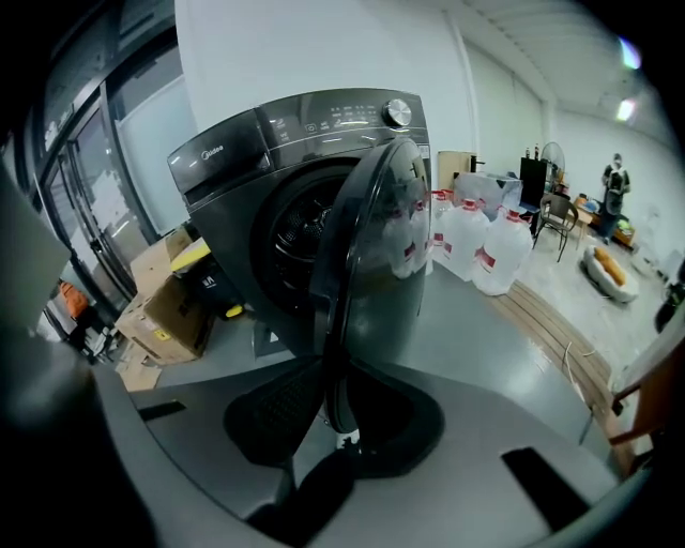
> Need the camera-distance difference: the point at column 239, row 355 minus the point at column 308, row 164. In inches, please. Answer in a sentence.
The point at column 239, row 355 is more remote from the camera than the point at column 308, row 164 by 19.2 inches.
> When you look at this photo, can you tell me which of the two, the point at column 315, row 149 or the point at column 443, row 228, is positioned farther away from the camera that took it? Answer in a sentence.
Of the point at column 315, row 149 and the point at column 443, row 228, the more distant from the viewpoint is the point at column 443, row 228.
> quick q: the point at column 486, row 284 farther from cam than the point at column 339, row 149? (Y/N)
Y.
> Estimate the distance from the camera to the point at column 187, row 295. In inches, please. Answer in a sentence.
The depth at the point at column 187, row 295 is 32.8 inches.
